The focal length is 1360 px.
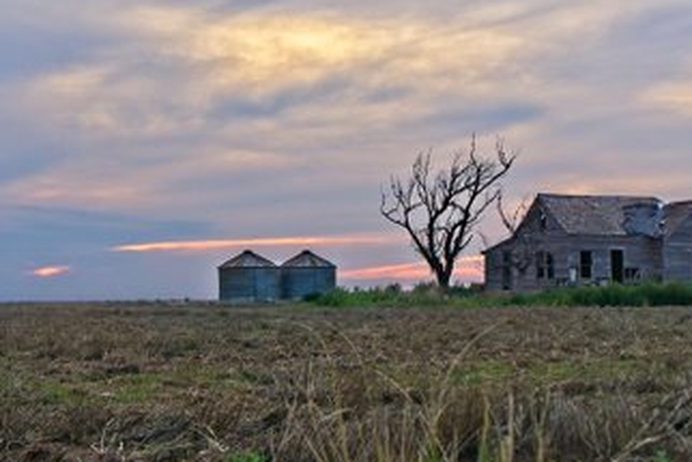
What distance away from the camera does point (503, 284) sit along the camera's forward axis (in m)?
77.6

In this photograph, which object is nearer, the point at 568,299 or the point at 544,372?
the point at 544,372

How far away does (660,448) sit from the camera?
7808 millimetres

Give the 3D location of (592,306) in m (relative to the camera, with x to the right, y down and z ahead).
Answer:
(8.12, 2.46, 45.87)

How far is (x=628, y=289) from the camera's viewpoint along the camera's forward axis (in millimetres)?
52191

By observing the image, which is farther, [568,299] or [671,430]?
[568,299]

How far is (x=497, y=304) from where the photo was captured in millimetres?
50490

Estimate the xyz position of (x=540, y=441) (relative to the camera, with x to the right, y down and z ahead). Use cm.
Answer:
(76, 82, 549)

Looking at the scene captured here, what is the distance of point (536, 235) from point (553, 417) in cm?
6682

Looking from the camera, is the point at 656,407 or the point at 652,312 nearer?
the point at 656,407

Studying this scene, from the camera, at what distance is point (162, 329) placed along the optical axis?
24573 millimetres

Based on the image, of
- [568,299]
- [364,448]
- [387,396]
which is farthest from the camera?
[568,299]

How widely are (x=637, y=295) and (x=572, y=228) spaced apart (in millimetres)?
20812

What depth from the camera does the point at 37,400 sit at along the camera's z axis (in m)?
10.0

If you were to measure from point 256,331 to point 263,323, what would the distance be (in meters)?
3.78

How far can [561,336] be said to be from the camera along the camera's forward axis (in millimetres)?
19970

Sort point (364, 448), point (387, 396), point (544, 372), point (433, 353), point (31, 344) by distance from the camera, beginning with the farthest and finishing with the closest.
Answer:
point (31, 344) → point (433, 353) → point (544, 372) → point (387, 396) → point (364, 448)

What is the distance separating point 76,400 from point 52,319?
22.4 m

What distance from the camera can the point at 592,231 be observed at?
71.9m

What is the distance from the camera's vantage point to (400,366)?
1242 centimetres

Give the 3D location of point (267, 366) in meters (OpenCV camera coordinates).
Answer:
(-0.82, 1.40, 14.26)

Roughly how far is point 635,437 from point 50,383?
7.05 meters

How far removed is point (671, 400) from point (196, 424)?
3192 mm
